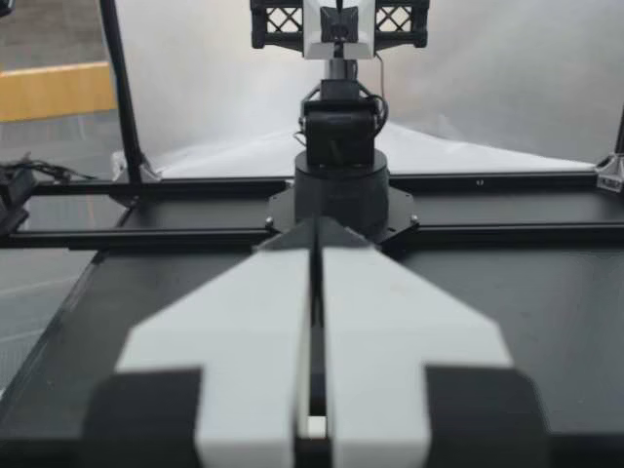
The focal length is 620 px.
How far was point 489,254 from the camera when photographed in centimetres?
72.4

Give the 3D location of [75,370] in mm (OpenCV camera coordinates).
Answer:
(-210, 114, 558)

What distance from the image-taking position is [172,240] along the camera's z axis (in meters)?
0.76

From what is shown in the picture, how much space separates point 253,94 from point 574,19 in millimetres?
552

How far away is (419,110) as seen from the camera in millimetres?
1181

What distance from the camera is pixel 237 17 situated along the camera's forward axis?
1033 mm

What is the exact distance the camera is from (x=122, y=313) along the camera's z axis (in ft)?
2.09

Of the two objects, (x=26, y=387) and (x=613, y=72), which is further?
(x=613, y=72)

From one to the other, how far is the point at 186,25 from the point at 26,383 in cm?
67.2

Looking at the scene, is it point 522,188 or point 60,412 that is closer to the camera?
point 60,412

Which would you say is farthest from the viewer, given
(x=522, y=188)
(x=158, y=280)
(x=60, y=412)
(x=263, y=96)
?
(x=263, y=96)

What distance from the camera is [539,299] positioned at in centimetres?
63.8

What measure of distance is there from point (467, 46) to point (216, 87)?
447 millimetres

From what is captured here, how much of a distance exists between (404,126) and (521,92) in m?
0.23

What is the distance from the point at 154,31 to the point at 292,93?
10.32 inches

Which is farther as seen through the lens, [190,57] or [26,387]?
[190,57]

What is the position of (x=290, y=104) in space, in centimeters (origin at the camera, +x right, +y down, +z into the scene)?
(-3.5, -25.3, 113.7)

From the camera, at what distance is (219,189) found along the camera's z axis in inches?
35.82

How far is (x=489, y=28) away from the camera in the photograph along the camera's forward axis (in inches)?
42.14

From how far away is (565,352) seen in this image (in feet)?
1.84

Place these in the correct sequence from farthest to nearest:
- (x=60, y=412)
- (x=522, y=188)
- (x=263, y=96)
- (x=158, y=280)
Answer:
(x=263, y=96) > (x=522, y=188) > (x=158, y=280) > (x=60, y=412)

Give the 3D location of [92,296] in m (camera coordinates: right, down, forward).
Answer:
(-0.233, 0.058, 0.668)

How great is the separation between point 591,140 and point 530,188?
268mm
